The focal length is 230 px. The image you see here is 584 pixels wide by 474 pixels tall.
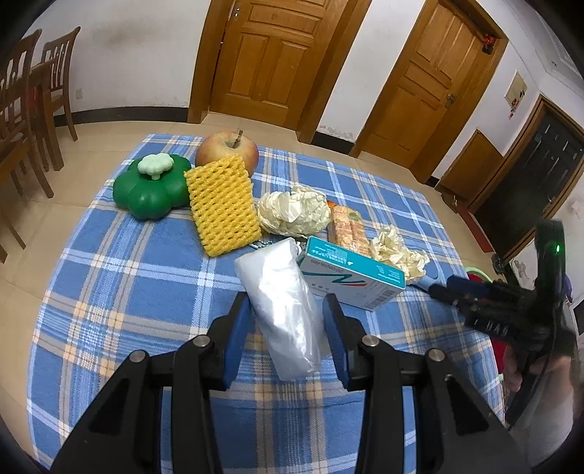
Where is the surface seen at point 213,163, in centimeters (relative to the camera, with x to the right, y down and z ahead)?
(-6.8, -7.0, 18.6)

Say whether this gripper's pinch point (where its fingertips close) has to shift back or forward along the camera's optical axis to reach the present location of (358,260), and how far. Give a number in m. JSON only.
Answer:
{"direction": "forward", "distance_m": 0.036}

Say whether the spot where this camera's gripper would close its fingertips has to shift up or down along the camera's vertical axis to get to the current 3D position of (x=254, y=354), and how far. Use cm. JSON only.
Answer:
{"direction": "down", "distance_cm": 4.7}

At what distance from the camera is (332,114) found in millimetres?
1488

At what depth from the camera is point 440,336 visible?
0.20 m

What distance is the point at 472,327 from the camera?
0.13 meters

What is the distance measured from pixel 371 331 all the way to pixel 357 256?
0.249 feet

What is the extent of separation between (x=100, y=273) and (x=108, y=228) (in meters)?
0.05

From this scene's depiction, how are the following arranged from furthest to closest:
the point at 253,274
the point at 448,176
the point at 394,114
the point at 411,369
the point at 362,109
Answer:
1. the point at 448,176
2. the point at 394,114
3. the point at 362,109
4. the point at 253,274
5. the point at 411,369

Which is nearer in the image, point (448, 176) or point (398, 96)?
point (398, 96)

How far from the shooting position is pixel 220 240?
182 millimetres

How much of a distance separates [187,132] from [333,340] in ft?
5.42

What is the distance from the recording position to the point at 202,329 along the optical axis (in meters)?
0.15

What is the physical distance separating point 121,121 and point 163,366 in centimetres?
206.1

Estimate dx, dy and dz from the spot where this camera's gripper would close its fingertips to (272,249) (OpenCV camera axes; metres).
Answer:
(-0.008, -0.030, -0.015)

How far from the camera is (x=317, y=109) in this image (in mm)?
1451

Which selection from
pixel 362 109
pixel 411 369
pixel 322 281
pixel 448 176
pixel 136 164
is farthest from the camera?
pixel 448 176

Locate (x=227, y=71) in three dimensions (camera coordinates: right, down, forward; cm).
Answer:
(-49.4, -134.0, 135.2)

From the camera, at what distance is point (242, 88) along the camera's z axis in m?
1.48

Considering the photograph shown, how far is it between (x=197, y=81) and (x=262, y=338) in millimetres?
1696

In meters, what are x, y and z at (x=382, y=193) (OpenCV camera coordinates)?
(0.159, -0.082, 0.358)

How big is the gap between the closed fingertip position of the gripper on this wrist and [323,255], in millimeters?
46

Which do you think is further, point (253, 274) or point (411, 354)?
point (253, 274)

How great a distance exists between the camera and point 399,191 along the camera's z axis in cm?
39.0

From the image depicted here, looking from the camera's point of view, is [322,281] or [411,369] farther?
[322,281]

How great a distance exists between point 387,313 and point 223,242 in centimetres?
17.0

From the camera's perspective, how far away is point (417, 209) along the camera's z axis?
373mm
